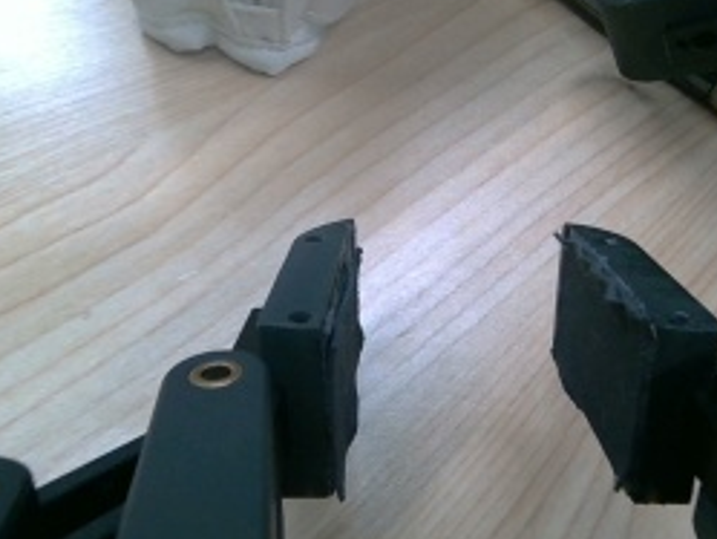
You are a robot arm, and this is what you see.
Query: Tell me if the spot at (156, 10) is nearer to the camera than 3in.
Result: No
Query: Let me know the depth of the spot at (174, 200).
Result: About 5.3in
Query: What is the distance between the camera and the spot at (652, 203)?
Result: About 5.8in
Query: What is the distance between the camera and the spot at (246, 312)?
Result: About 4.8in
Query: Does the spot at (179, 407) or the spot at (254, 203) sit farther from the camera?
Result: The spot at (254, 203)
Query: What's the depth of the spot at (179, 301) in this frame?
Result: About 4.8in
